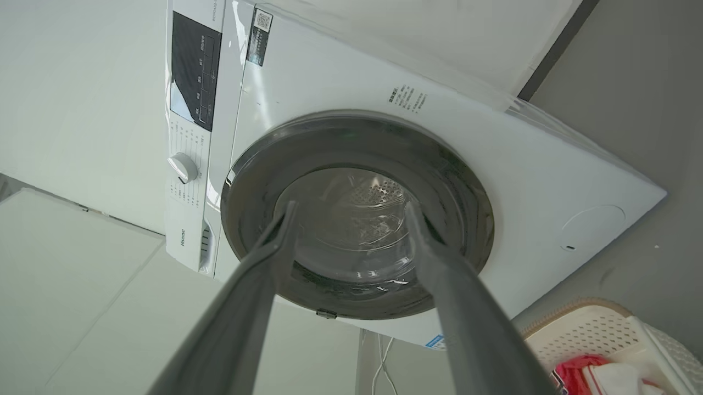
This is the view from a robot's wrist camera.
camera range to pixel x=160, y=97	104.3 centimeters
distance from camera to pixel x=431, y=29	83.9 centimeters
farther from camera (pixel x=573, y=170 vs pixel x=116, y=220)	pixel x=116, y=220
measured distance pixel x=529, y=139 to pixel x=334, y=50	30.7 centimeters
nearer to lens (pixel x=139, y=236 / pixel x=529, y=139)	pixel x=529, y=139
